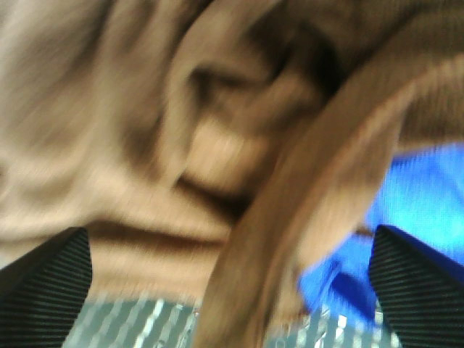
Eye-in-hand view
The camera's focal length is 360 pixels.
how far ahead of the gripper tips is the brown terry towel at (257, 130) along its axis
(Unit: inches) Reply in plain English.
Moving straight along its axis, the tool tip reaches the level of the brown terry towel at (257, 130) after 1.8in.
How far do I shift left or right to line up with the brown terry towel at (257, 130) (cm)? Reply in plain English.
With respect to the gripper tips, the lateral displacement of the brown terry towel at (257, 130) is 1.2cm right.
